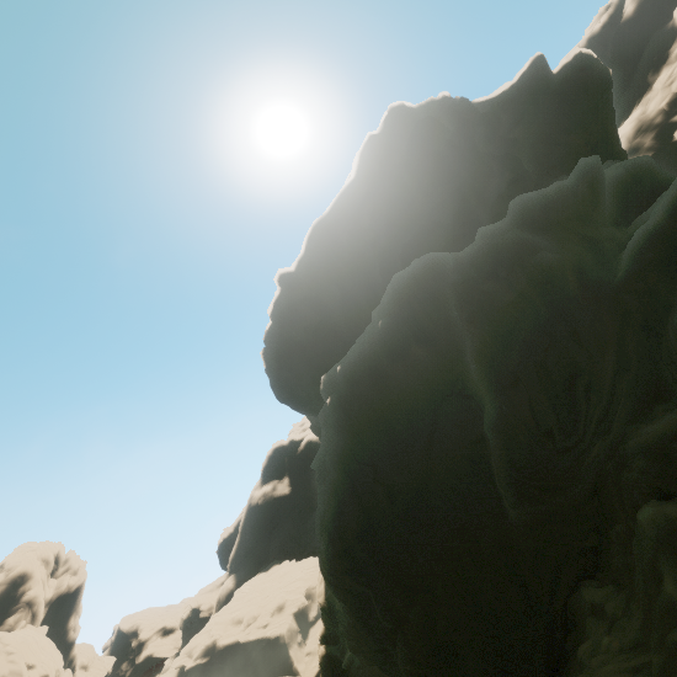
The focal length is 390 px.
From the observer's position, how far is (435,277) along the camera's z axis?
58.0ft

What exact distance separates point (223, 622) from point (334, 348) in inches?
2447

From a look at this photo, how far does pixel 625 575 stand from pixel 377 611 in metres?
8.99

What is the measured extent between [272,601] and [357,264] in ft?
216

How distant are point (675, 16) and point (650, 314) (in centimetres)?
8918

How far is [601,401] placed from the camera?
534 inches

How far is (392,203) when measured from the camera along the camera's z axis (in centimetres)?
3423

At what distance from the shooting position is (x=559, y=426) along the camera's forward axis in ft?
42.6

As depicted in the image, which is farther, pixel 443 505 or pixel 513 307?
pixel 443 505

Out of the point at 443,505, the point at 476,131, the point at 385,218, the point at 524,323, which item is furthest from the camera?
the point at 476,131

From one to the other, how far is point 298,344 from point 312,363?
3048 millimetres

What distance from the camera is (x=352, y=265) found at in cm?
3712

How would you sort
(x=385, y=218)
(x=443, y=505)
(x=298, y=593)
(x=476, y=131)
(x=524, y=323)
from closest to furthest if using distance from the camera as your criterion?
(x=524, y=323)
(x=443, y=505)
(x=385, y=218)
(x=476, y=131)
(x=298, y=593)

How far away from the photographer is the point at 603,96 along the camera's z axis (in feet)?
128

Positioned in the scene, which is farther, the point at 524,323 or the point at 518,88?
the point at 518,88

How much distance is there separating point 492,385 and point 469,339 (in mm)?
1890

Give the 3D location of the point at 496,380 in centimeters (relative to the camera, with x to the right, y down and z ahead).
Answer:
(572, 151, 1404)

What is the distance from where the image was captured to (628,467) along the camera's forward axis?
1286 cm

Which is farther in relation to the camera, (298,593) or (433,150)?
(298,593)

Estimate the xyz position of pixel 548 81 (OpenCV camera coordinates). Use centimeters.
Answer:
(2134, -2612, 3867)

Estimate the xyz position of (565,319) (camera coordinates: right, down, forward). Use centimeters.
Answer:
(830, -72, 1404)

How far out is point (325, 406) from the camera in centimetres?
1947

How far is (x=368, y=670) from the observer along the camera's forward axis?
21.9 metres
